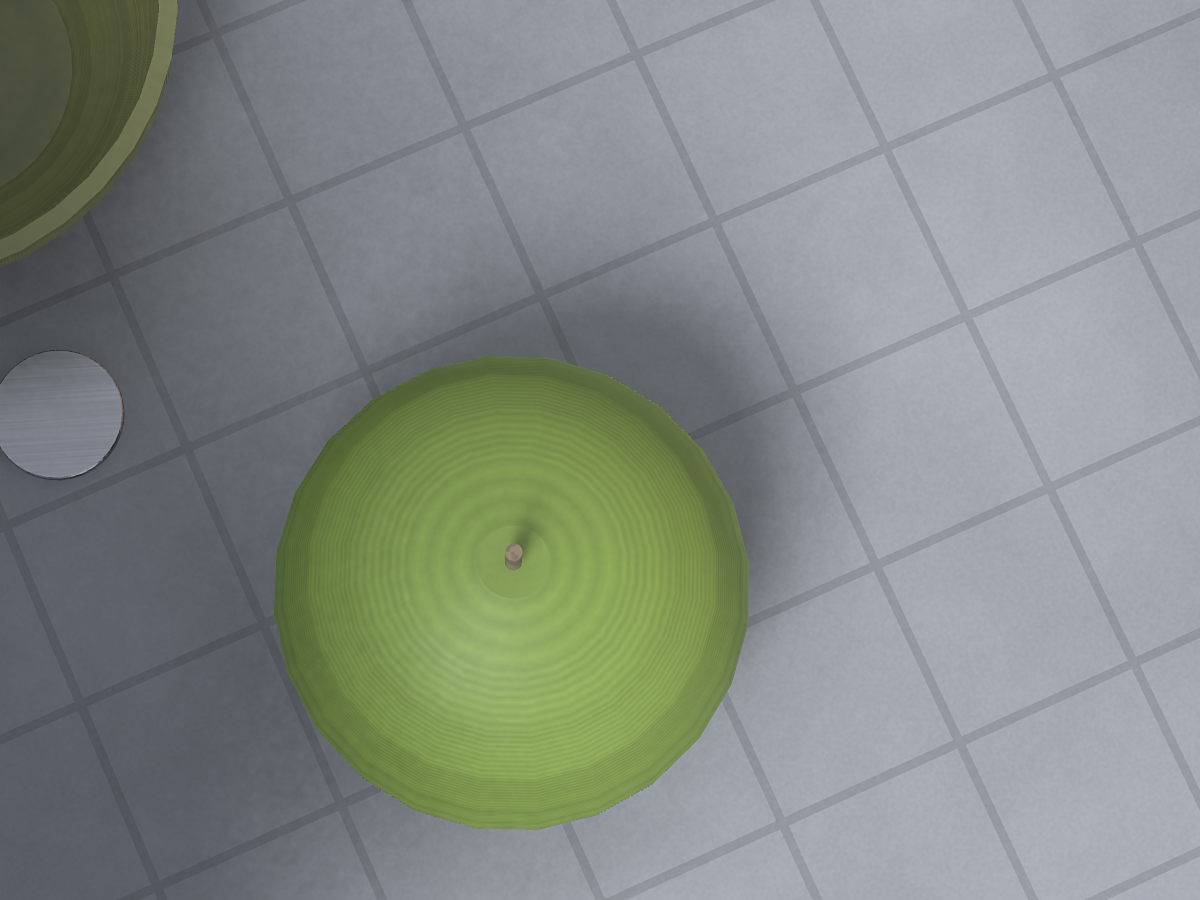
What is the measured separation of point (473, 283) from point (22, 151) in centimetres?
8.2

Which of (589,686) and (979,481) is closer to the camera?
(589,686)

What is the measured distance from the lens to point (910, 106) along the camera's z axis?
492mm

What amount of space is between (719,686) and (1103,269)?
0.116 meters

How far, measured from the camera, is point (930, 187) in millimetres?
490

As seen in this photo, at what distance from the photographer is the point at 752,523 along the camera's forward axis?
1.569 ft

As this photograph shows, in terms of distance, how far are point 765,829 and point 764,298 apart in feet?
0.303

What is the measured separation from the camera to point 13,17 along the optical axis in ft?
1.592

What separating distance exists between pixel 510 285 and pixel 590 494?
83mm

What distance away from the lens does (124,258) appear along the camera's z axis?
18.99 inches

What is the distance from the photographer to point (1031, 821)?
47.1 cm

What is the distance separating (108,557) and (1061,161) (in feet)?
0.594

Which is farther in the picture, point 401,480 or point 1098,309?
point 1098,309

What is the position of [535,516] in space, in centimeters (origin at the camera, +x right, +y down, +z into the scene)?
(-0.9, 1.0, 40.7)

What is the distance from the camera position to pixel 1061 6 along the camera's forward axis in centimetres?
49.7

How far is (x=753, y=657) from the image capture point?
1.555 feet

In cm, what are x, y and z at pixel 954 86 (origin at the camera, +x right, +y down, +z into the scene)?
(6.3, -6.5, 49.3)

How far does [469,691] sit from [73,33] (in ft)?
0.499

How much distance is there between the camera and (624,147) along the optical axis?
0.489 metres

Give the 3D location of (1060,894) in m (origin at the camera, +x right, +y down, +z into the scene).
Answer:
(0.078, 0.075, 0.469)
